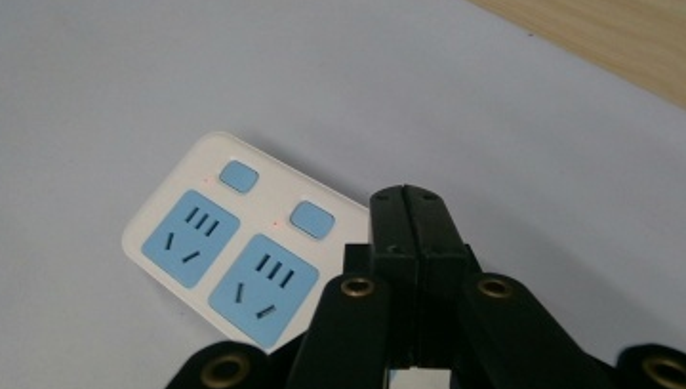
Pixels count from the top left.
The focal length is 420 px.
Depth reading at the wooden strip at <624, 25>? 22.3 centimeters
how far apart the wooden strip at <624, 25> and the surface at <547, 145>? 10.1 centimeters
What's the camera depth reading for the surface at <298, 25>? 25.7 centimeters
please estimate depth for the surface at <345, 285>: 7.2 centimeters
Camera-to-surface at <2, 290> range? 22.6 centimeters
